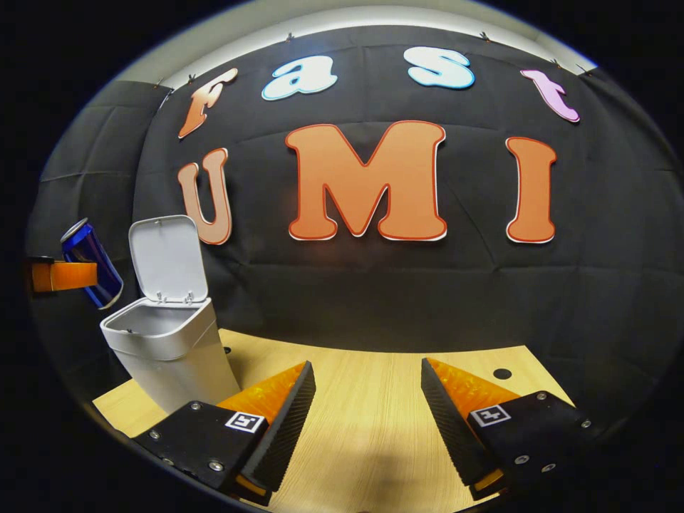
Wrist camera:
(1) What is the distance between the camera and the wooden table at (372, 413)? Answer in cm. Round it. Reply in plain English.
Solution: The estimated depth of the wooden table at (372, 413) from the camera is 34 cm.
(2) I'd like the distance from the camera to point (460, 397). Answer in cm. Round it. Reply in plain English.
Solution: Point (460, 397) sits 8 cm from the camera.
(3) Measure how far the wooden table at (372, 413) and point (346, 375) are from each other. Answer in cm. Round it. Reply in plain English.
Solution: Taking depth into account, the wooden table at (372, 413) and point (346, 375) are 14 cm apart.
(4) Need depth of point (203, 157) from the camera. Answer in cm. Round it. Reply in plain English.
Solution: Looking through the camera, point (203, 157) is about 54 cm away.
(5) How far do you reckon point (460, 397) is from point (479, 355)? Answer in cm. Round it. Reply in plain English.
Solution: Taking depth into account, point (460, 397) and point (479, 355) are 55 cm apart.
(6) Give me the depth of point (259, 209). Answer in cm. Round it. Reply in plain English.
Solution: In this image, the depth of point (259, 209) is roughly 52 cm.
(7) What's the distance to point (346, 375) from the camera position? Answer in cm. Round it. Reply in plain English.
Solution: Looking through the camera, point (346, 375) is about 48 cm away.
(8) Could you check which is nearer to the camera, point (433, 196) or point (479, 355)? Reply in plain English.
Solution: Looking at point (433, 196) and point (479, 355), the camera sits closer to point (433, 196).
